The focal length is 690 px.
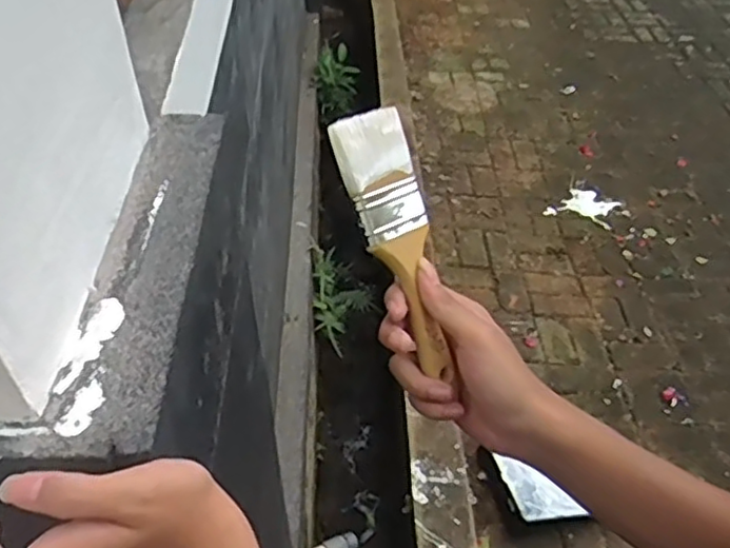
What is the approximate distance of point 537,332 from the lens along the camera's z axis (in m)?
2.29

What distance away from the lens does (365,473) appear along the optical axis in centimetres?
227.8

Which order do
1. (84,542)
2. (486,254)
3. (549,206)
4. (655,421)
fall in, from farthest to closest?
(549,206) → (486,254) → (655,421) → (84,542)

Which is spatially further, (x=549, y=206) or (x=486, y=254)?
(x=549, y=206)

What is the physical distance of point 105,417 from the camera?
1.227 feet

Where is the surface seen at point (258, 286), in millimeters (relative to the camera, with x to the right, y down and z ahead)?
(-254, 28, 1696)

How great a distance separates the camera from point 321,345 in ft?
7.64

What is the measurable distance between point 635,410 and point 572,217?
0.97m

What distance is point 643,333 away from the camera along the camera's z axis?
2307 millimetres

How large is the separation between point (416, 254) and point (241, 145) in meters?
0.95

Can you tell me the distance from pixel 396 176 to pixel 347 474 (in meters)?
1.97

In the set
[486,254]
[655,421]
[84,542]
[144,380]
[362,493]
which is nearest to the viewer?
[84,542]

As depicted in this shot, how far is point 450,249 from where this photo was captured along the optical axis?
2.55 m

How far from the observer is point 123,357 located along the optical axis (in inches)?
15.71

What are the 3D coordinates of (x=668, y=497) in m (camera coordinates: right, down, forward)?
(0.176, 0.130, 0.400)

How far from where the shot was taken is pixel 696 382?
7.001ft

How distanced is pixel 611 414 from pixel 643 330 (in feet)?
1.39

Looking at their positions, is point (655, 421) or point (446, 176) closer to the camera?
point (655, 421)

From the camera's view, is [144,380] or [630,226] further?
[630,226]

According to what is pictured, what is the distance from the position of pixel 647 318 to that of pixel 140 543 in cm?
230.0

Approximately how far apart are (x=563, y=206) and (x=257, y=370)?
2.32 metres

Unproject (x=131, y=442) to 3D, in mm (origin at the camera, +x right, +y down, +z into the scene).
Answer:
(-118, 85, 364)

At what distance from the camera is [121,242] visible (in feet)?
1.52
